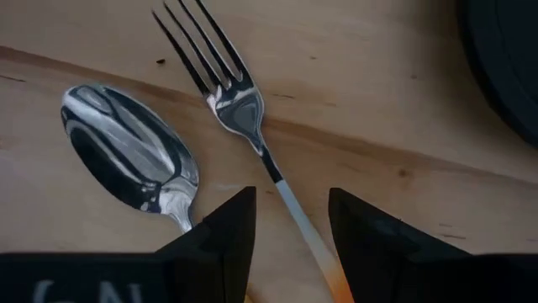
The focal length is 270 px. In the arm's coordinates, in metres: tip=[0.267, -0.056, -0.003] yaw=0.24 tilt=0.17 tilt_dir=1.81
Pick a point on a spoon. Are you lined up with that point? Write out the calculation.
Spoon: pixel (133, 152)
Going straight down, the gripper lands at: (294, 195)
Error right in the image ≈ -0.064 m
Error up in the image ≈ 0.021 m
Image right, in the arm's axes = (cos(yaw), sin(yaw)) = (cos(0.24), sin(0.24)) = (0.971, 0.238)
Image up, in the arm's axes = (-sin(yaw), cos(yaw)) = (-0.238, 0.971)
Move = error right × image right + error up × image up = -0.064 × (0.971, 0.238) + 0.021 × (-0.238, 0.971) = (-0.067, 0.005) m
Goal = tip + move = (0.267, -0.056) + (-0.067, 0.005) = (0.200, -0.051) m
Length of the move = √((-0.067)² + 0.005²) = 0.067 m
Lined up (within 0.02 m)? 0.067 ≥ 0.02, so no
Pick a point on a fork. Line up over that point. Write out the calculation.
Fork: pixel (232, 95)
Going straight down, the gripper lands at: (294, 195)
Error right in the image ≈ -0.026 m
Error up in the image ≈ 0.042 m
Image right, in the arm's axes = (cos(yaw), sin(yaw)) = (cos(0.24), sin(0.24)) = (0.971, 0.238)
Image up, in the arm's axes = (-sin(yaw), cos(yaw)) = (-0.238, 0.971)
Move = error right × image right + error up × image up = -0.026 × (0.971, 0.238) + 0.042 × (-0.238, 0.971) = (-0.035, 0.035) m
Goal = tip + move = (0.267, -0.056) + (-0.035, 0.035) = (0.232, -0.021) m
Length of the move = √((-0.035)² + 0.035²) = 0.049 m
Lined up already (within 0.02 m)? 0.049 ≥ 0.02, so no
